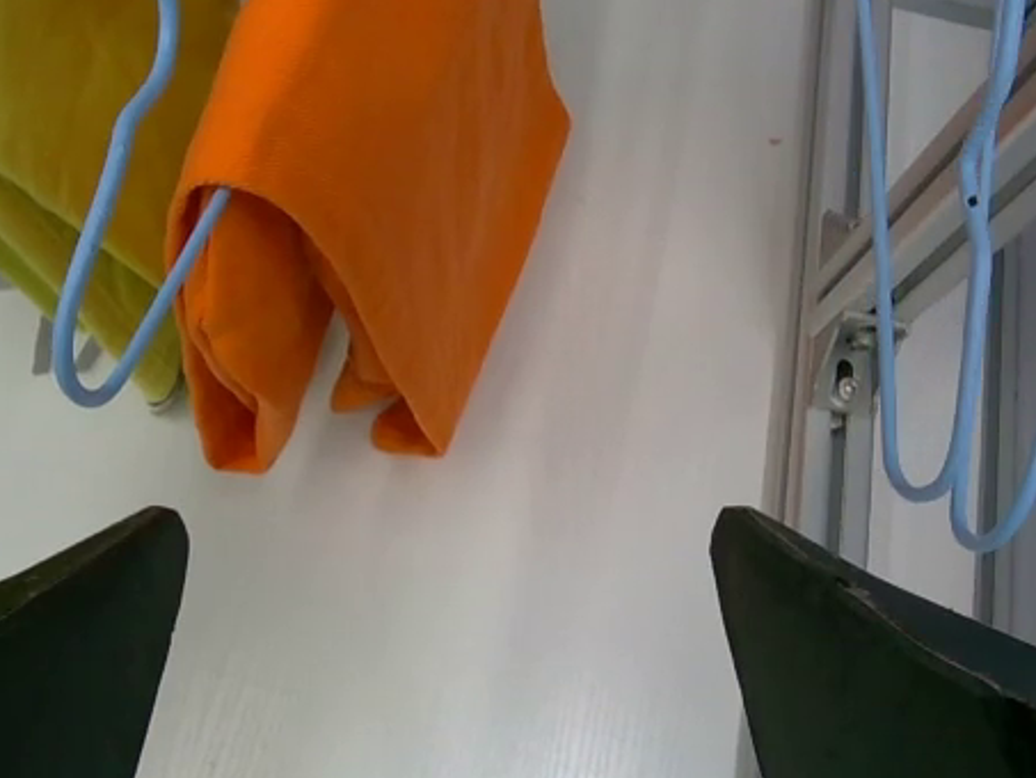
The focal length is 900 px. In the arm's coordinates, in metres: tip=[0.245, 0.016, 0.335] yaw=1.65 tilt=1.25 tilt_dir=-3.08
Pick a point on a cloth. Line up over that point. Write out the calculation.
Cloth: at (19, 24)
Where the gripper would land: (418, 680)
Gap right in the image ≈ -0.125 m
Gap up in the image ≈ 0.163 m
Image right, in the arm's axes = (cos(yaw), sin(yaw)) = (cos(1.65), sin(1.65)) = (-0.079, 0.997)
Image up, in the arm's axes = (-sin(yaw), cos(yaw)) = (-0.997, -0.079)
Move = gap right * image right + gap up * image up = -0.125 * (-0.079, 0.997) + 0.163 * (-0.997, -0.079) = (-0.153, -0.138) m
Target = tip + move = (0.245, 0.016) + (-0.153, -0.138) = (0.092, -0.122) m
Distance to move = sqrt((-0.153)^2 + (-0.138)^2) = 0.206 m
Lined up before the move (within 0.02 m)? 0.206 >= 0.02, so no
